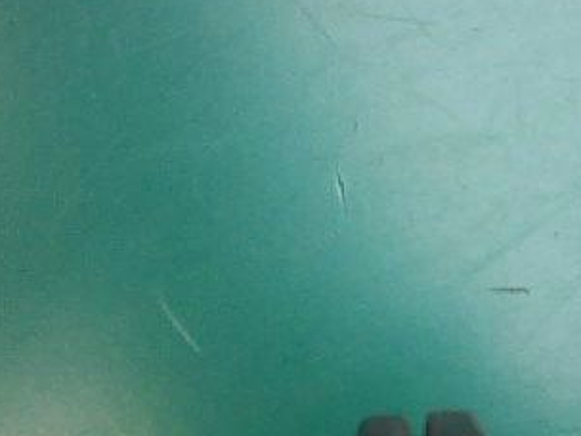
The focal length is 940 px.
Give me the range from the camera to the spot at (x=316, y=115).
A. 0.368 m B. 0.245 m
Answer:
B.
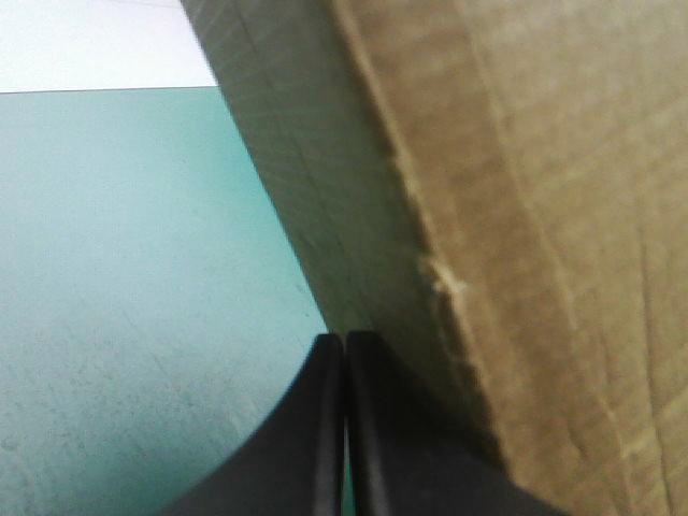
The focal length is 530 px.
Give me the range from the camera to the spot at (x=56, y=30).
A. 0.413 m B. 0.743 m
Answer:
B.
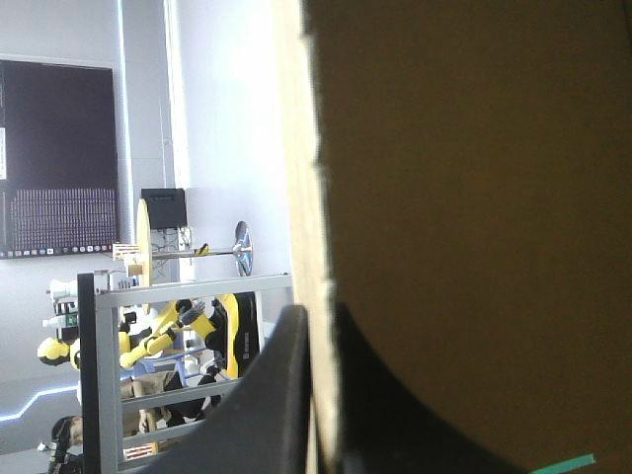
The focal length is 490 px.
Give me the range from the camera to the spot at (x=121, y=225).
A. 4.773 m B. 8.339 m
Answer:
A.
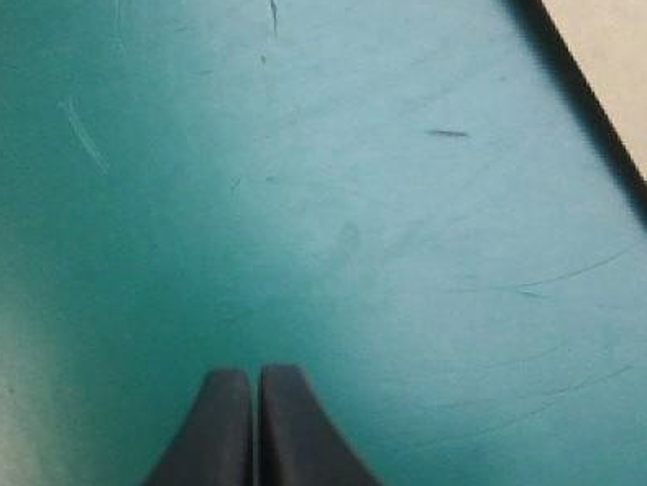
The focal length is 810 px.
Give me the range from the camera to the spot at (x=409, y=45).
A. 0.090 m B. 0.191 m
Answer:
B.
